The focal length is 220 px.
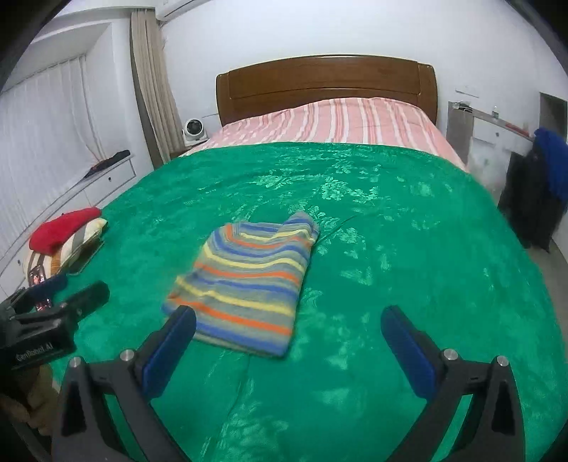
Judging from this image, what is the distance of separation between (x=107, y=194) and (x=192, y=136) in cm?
105.1

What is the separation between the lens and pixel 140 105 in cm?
155.5

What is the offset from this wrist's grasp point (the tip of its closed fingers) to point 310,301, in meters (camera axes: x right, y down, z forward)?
(0.030, 0.045, 0.163)

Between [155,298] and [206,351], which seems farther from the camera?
[155,298]

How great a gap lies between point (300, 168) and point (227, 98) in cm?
147.6

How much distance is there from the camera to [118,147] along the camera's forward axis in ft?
5.282

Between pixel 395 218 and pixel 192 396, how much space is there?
470mm

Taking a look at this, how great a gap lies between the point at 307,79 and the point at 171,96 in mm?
1540

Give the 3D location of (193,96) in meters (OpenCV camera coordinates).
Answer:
(-0.969, -1.501, 1.706)

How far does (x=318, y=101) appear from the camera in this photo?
4.431 feet

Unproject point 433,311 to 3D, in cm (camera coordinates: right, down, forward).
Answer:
(20.4, 9.6, 24.3)

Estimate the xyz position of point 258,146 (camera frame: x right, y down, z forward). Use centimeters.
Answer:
(-13.9, -46.6, 97.6)

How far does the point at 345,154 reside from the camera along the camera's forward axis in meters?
0.756

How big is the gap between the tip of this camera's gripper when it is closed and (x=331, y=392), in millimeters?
147

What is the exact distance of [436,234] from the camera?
14.19 inches

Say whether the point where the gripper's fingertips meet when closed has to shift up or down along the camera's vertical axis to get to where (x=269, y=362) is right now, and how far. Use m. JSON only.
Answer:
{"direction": "down", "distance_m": 0.104}

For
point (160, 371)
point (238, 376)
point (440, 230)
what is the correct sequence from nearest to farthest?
point (160, 371) < point (238, 376) < point (440, 230)

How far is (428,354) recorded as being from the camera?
6.3 centimetres

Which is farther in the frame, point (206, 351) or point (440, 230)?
point (440, 230)

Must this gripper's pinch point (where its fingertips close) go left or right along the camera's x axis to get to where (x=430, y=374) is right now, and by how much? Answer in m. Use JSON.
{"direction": "right", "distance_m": 0.051}

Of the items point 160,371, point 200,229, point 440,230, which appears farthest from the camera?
point 200,229

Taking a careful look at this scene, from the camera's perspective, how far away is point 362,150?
78.6cm

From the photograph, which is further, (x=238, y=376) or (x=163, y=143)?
(x=163, y=143)

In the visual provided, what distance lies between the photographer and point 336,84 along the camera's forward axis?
48.86 inches

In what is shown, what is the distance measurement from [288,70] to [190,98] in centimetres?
113.1

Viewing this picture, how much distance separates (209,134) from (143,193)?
4.753 ft

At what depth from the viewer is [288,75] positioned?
1307 millimetres
